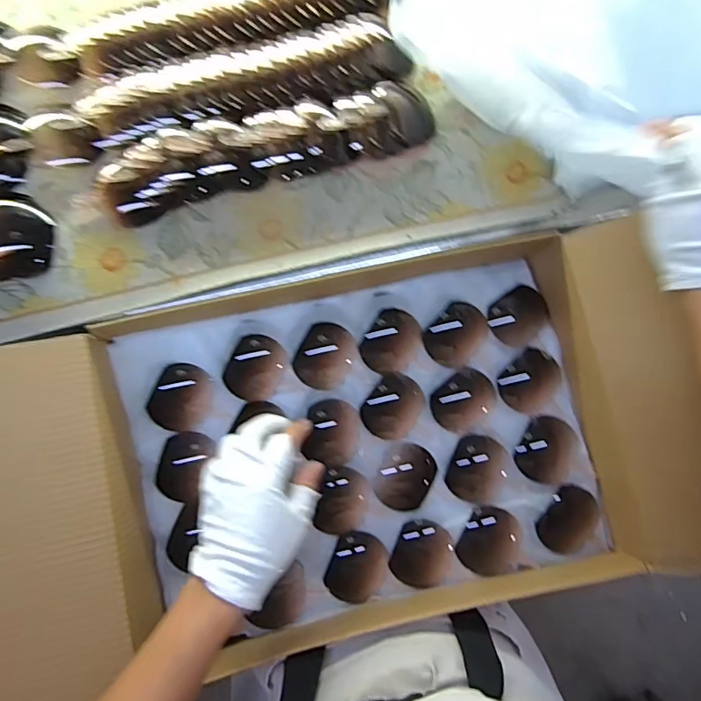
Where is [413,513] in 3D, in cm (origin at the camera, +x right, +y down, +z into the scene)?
(6.3, 16.3, 49.7)

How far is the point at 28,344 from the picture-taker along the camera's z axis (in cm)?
41.2

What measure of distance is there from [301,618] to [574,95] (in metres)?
0.54

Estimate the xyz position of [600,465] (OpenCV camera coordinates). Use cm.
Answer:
(24.7, 11.4, 48.9)

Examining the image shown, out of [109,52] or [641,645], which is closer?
[109,52]

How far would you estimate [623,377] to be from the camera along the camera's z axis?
17.50 inches

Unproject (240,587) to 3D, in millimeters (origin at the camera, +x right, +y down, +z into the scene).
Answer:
(-81, 173, 364)

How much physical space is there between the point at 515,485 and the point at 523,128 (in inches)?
12.99

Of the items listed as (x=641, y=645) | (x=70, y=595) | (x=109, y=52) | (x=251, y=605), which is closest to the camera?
(x=251, y=605)

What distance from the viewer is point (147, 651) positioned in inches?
13.76

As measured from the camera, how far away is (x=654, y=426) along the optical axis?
0.42 meters

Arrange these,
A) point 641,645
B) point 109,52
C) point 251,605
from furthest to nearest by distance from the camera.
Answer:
1. point 641,645
2. point 109,52
3. point 251,605

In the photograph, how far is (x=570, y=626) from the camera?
1.28 m

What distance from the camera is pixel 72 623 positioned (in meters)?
0.40

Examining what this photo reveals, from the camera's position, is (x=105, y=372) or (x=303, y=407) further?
(x=303, y=407)

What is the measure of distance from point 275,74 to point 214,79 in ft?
0.18

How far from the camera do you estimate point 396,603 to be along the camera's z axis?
0.49 meters

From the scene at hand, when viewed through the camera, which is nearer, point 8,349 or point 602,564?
point 8,349

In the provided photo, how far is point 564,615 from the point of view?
1.28 meters

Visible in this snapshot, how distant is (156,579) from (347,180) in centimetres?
41.3

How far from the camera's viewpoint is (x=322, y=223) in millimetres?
464

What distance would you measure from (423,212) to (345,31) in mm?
187

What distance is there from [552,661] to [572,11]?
1400 mm
